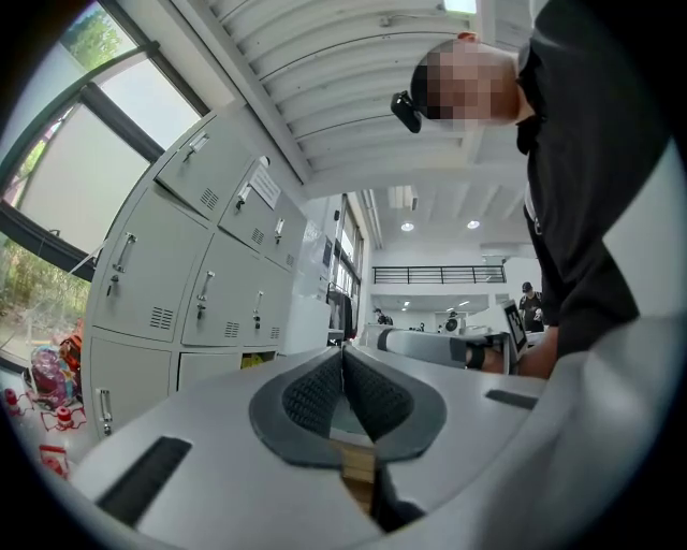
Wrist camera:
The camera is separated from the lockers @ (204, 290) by 0.49m.
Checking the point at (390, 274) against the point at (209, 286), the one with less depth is the point at (209, 286).
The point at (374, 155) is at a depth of 1.60m.
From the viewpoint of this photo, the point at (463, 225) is 5.30m away.
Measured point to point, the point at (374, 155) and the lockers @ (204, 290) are 1.99m apart.
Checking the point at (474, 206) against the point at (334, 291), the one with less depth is the point at (334, 291).
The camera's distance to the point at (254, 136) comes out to 1.11m.
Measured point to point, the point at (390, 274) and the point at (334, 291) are 4.49m apart.
